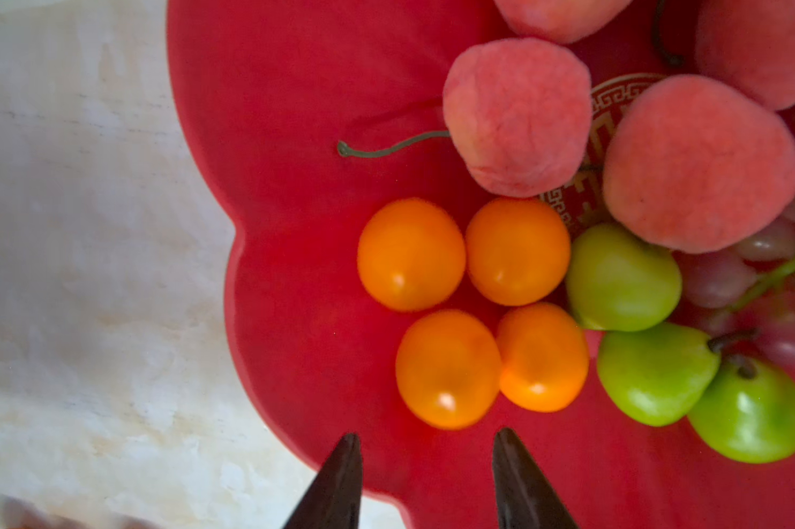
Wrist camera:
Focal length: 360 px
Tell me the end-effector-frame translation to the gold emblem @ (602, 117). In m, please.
0.058 to the right, 0.070 up, 0.060 forward
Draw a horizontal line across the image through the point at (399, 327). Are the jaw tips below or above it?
below
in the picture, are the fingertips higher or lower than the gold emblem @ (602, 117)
lower
